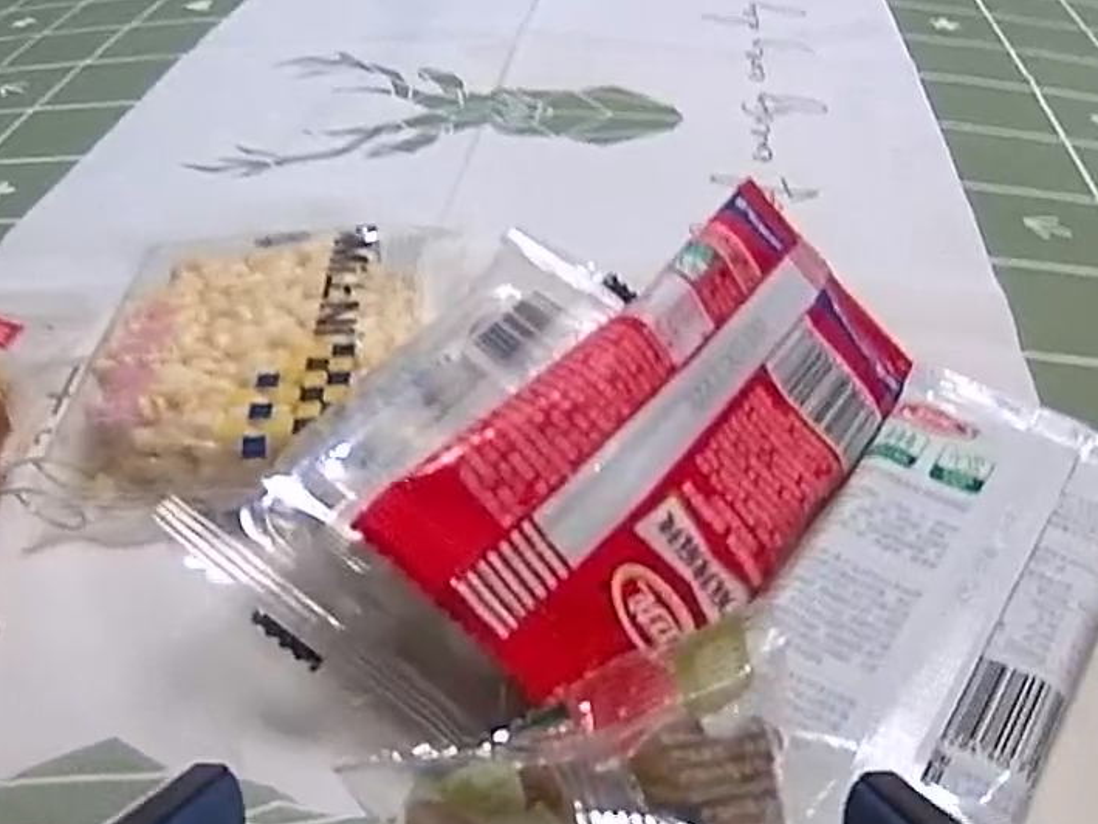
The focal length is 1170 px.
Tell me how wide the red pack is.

The red pack is roughly 5.4 cm across.

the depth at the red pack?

Looking through the camera, the red pack is about 19.8 cm away.

